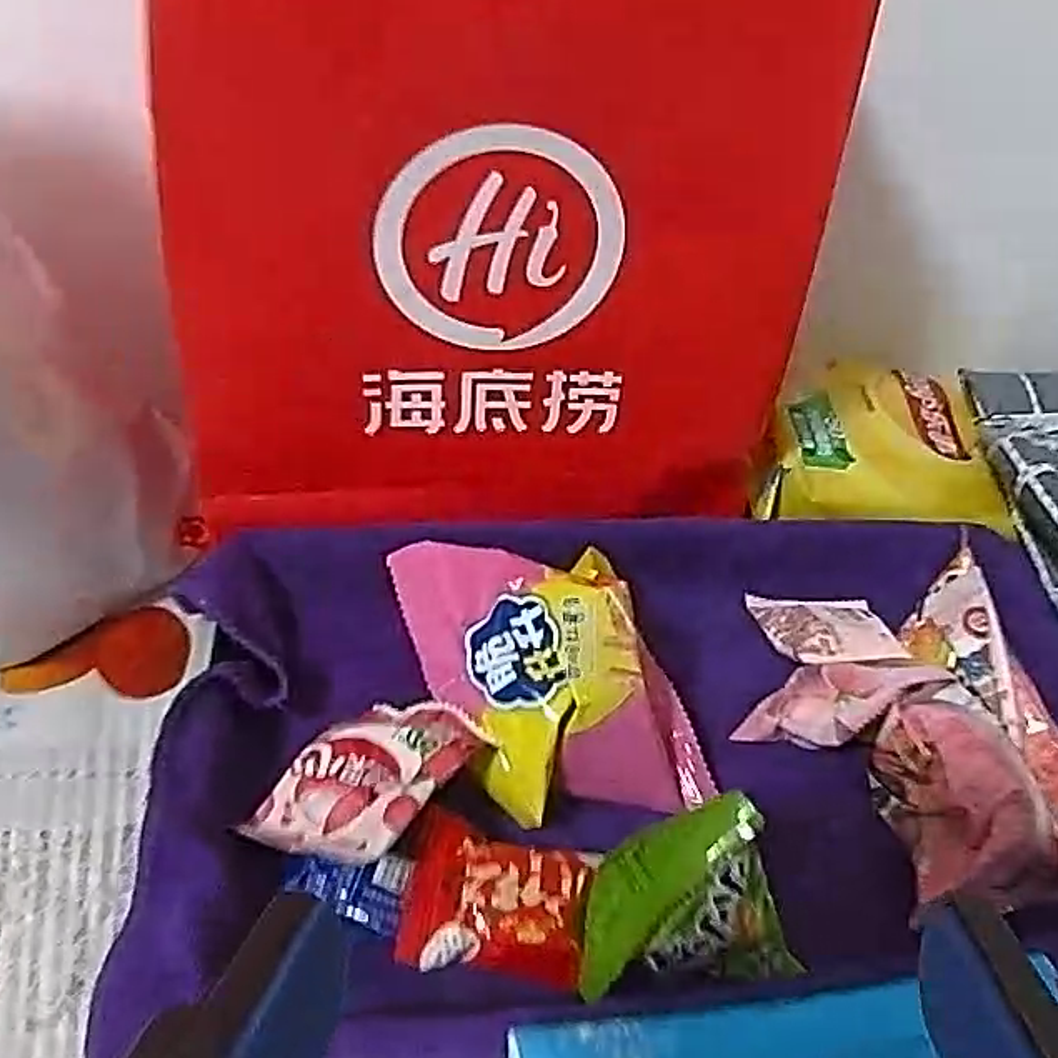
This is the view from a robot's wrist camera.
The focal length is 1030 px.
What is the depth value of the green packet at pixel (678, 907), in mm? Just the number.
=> 269
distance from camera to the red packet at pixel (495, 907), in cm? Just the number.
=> 28.8
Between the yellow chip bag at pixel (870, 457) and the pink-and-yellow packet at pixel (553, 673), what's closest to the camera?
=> pink-and-yellow packet
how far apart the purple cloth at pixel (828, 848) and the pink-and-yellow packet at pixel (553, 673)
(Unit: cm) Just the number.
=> 11.6
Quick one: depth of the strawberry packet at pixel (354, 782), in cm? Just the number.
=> 30.5
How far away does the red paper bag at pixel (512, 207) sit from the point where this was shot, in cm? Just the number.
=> 31.2
